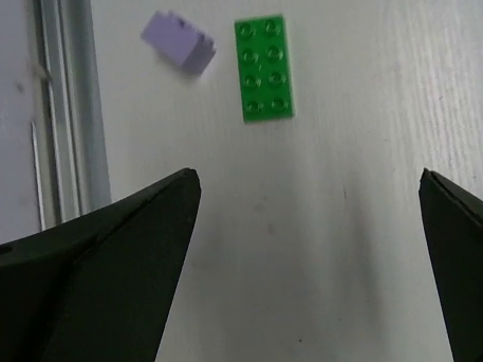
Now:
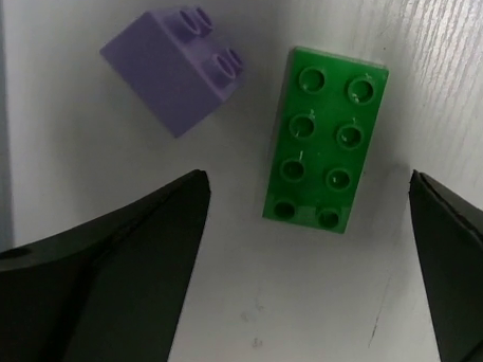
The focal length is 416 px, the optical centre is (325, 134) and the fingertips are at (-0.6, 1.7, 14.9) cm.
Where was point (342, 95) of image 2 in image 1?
[263, 33]
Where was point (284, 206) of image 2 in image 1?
[253, 106]
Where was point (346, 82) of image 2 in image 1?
[264, 26]
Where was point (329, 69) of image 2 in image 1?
[253, 23]
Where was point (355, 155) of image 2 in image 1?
[280, 61]
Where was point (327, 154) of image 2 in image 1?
[264, 66]
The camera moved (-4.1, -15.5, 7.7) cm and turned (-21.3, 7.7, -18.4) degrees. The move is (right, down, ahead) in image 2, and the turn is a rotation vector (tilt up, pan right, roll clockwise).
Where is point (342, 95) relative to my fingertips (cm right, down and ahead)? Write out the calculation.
Match in image 1: (263, 33)
Lens distortion: small
Corrected for the turn = (263, 33) rotated by (21.3, -7.7, 18.4) degrees = (259, -190)
Disparity in y = -190 − 95 = -285 px
Pixels from centre = -190 − 134 = -324 px
Depth = (focal length × move down − pixels from centre × move ahead) ÷ disparity = (416 × (-15.5) − (-324) × 7.7) ÷ (-285) = (-6448 − (-2494.8)) ÷ (-285) = -3953.2 ÷ (-285) = 13.9 cm
Right of the camera = (x − centre x) × depth ÷ focal length = (342 − 325) × 13.9 ÷ 416 = 0.6 cm
Down from the camera = (y − centre y) × depth ÷ focal length = (95 − 134) × 13.9 ÷ 416 = -1.3 cm
From the fingertips = (right, down, depth) − fingertips = (0.6, -1.3, 13.9) − (-0.6, 1.7, 14.9) = (1.2, -3.0, -1.0) cm
Between the fingers? no
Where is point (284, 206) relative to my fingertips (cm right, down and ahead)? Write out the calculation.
Match in image 1: (253, 106)
Lens distortion: small
Corrected for the turn = (253, 106) rotated by (21.3, -7.7, 18.4) degrees = (224, -98)
Disparity in y = -98 − 206 = -304 px
Pixels from centre = -98 − 134 = -232 px
Depth = (focal length × move down − pixels from centre × move ahead) ÷ disparity = (416 × (-15.5) − (-232) × 7.7) ÷ (-304) = (-6448 − (-1786.4)) ÷ (-304) = -4661.6 ÷ (-304) = 15.3 cm
Right of the camera = (x − centre x) × depth ÷ focal length = (284 − 325) × 15.3 ÷ 416 = -1.5 cm
Down from the camera = (y − centre y) × depth ÷ focal length = (206 − 134) × 15.3 ÷ 416 = 2.6 cm
From the fingertips = (right, down, depth) − fingertips = (-1.5, 2.6, 15.3) − (-0.6, 1.7, 14.9) = (-0.9, 0.9, 0.4) cm
Between the fingers? yes
